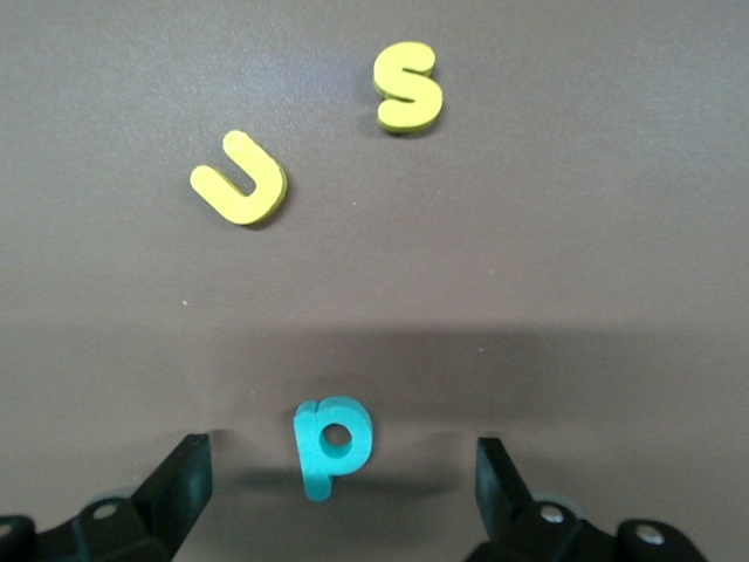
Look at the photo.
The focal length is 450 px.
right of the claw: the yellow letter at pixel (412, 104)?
yes
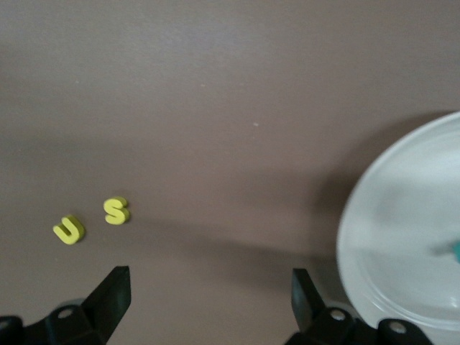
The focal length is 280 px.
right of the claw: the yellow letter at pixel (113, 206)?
no
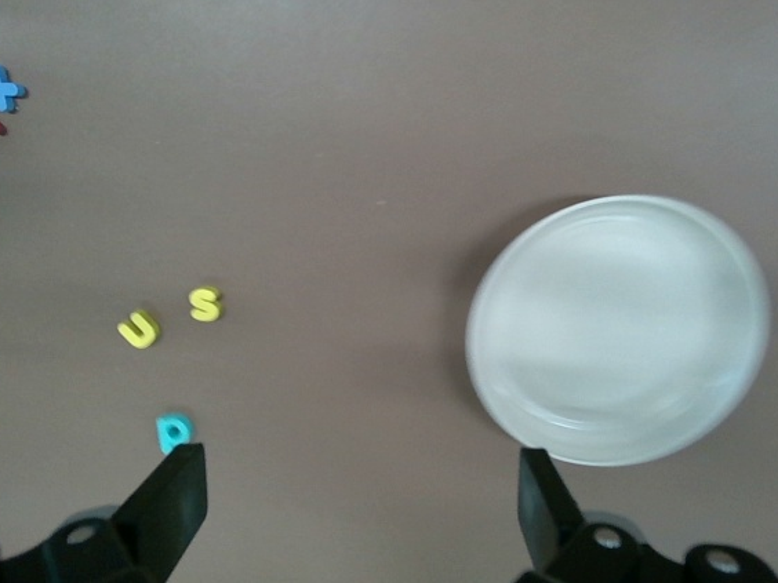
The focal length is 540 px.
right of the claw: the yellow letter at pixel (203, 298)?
no
